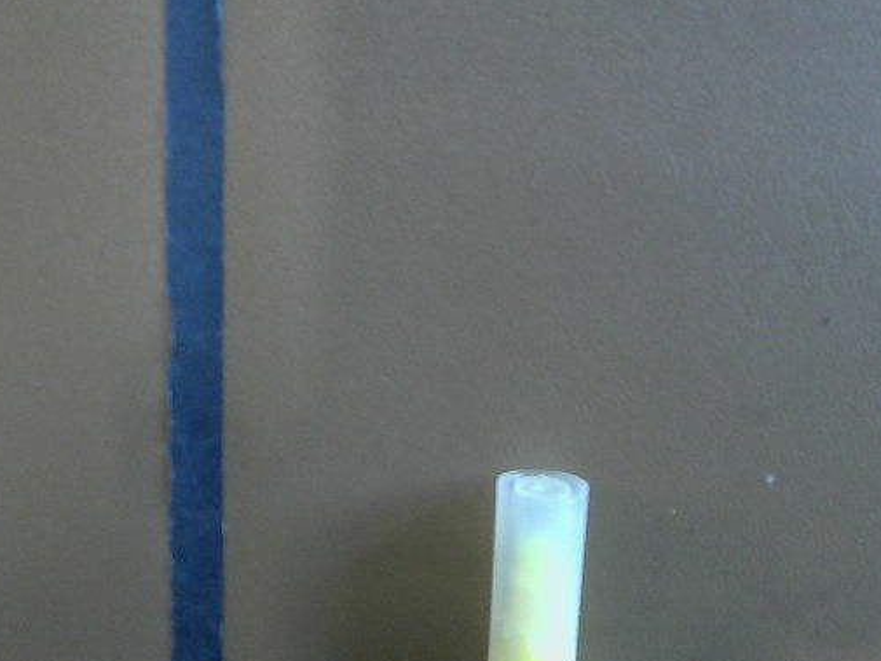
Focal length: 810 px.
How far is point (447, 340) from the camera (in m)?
0.14
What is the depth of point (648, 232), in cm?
13.8
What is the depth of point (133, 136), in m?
0.14
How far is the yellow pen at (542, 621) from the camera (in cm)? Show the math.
Real size: about 1.5 cm
Edge pixels: (490, 619), (575, 623)
Size in the image = sqrt((575 - 490)^2 + (623 - 619)^2) = 85 px
Distance = focal length * real size / size in the image = 810 * 1.5 / 85 = 14.3 cm
